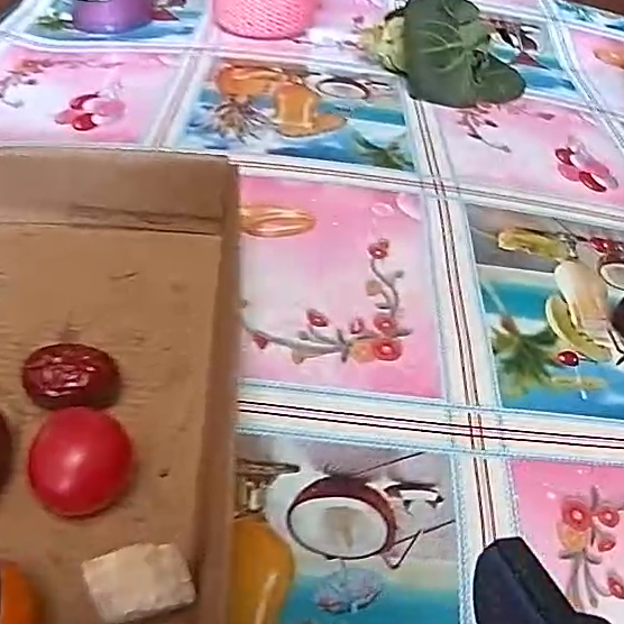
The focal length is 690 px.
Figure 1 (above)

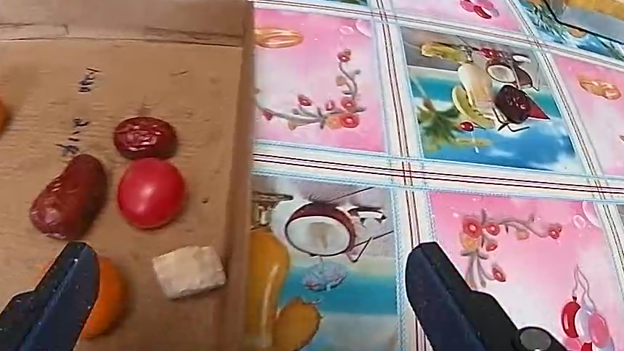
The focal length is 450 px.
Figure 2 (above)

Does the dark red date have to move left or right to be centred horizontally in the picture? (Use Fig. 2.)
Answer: Right
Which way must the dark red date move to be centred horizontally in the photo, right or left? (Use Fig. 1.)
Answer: Right
